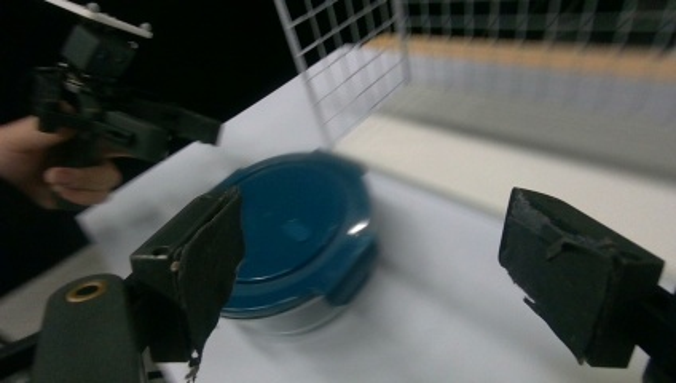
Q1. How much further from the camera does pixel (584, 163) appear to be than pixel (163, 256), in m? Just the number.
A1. 0.213

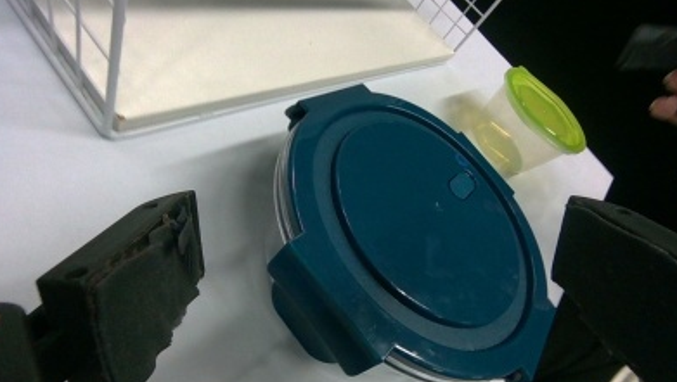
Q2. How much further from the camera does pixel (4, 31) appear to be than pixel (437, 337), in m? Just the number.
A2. 0.055

